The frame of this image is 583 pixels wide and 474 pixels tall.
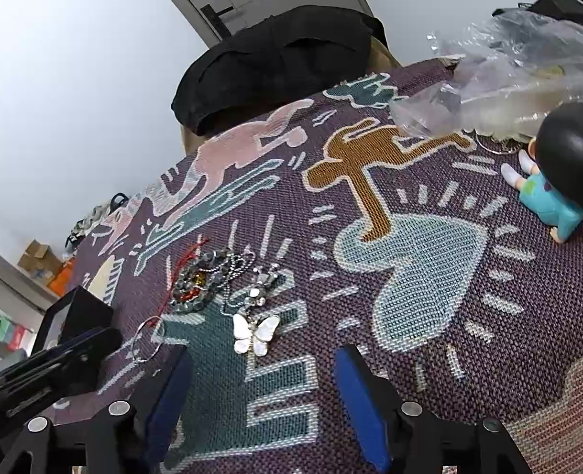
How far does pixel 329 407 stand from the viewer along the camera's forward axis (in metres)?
0.144

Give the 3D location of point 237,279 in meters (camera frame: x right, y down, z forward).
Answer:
(-0.047, 0.036, 0.250)

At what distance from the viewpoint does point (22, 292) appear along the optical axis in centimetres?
189.1

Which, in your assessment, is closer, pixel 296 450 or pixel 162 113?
pixel 296 450

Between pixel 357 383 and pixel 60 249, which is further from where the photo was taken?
pixel 60 249

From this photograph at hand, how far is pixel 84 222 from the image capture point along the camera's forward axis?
1.665 meters

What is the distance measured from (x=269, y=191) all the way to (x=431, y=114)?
0.187 meters

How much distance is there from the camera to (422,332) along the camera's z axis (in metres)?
0.151

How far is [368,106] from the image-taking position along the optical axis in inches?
14.04

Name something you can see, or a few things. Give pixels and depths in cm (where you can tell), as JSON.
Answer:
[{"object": "figurine", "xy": [566, 175]}, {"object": "butterfly pendant", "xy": [255, 333], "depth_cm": 19.5}]

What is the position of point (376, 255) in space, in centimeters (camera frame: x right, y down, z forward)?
(6.0, 1.2, 20.1)

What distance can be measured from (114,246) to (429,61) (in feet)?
1.997

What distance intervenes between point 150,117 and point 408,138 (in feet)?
5.442

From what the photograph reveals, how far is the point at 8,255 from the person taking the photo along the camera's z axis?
5.897 ft

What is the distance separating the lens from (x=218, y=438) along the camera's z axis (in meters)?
0.154

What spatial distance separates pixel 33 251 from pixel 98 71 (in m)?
1.674

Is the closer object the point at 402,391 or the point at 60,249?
the point at 402,391

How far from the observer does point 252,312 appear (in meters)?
0.218
